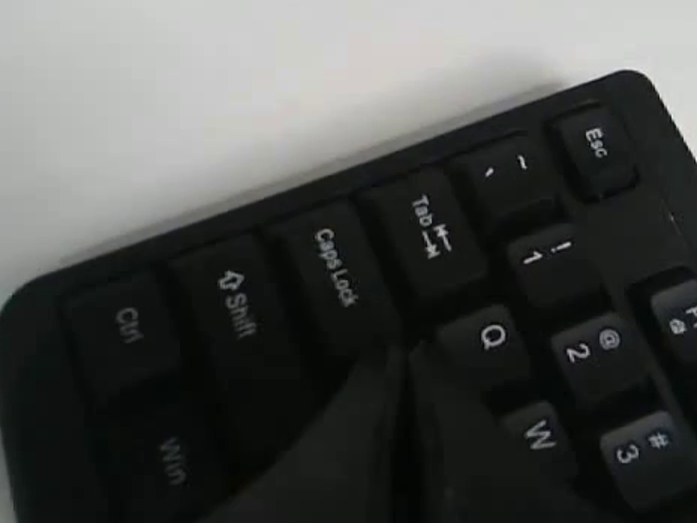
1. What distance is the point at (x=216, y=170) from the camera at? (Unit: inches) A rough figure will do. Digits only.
6
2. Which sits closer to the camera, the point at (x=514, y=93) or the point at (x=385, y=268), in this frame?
point at (x=385, y=268)
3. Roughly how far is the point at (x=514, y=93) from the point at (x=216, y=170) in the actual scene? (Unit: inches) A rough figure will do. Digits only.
3
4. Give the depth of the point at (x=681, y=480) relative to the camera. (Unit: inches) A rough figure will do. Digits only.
5
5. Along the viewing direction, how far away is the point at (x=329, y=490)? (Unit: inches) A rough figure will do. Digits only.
3
